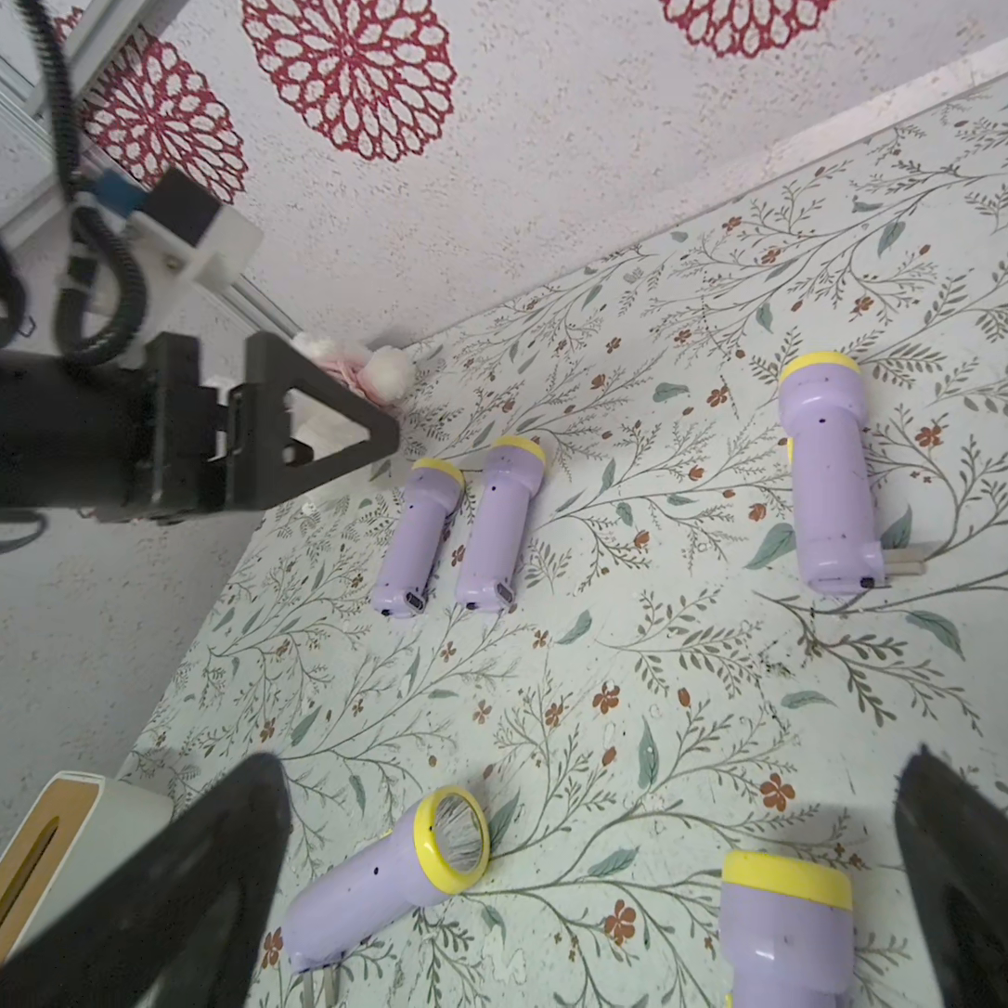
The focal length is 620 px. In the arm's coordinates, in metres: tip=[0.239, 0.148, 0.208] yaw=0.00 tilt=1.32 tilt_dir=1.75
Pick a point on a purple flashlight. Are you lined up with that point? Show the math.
Purple flashlight: pixel (425, 862)
Where the gripper would land if it went straight down: (937, 985)
Gap right in the image ≈ -0.207 m
Gap up in the image ≈ 0.051 m
Image right, in the arm's axes = (cos(yaw), sin(yaw)) = (cos(0.00), sin(0.00)) = (1.000, 0.000)
Image up, in the arm's axes = (-sin(yaw), cos(yaw)) = (0.000, 1.000)
Move = gap right × image right + gap up × image up = -0.207 × (1.000, 0.000) + 0.051 × (0.000, 1.000) = (-0.207, 0.051) m
Goal = tip + move = (0.239, 0.148) + (-0.207, 0.051) = (0.032, 0.199) m
Distance to move = √((-0.207)² + 0.051²) = 0.213 m
Lined up (within 0.02 m)? 0.213 ≥ 0.02, so no
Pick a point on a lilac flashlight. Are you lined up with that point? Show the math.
Lilac flashlight: pixel (437, 484)
Where the gripper would land if it went straight down: (937, 985)
Gap right in the image ≈ -0.270 m
Gap up in the image ≈ 0.317 m
Image right, in the arm's axes = (cos(yaw), sin(yaw)) = (cos(0.00), sin(0.00)) = (1.000, 0.000)
Image up, in the arm's axes = (-sin(yaw), cos(yaw)) = (0.000, 1.000)
Move = gap right × image right + gap up × image up = -0.270 × (1.000, 0.000) + 0.317 × (0.000, 1.000) = (-0.270, 0.317) m
Goal = tip + move = (0.239, 0.148) + (-0.270, 0.317) = (-0.031, 0.465) m
Distance to move = √((-0.270)² + 0.317²) = 0.416 m
Lined up (within 0.02 m)? 0.416 ≥ 0.02, so no
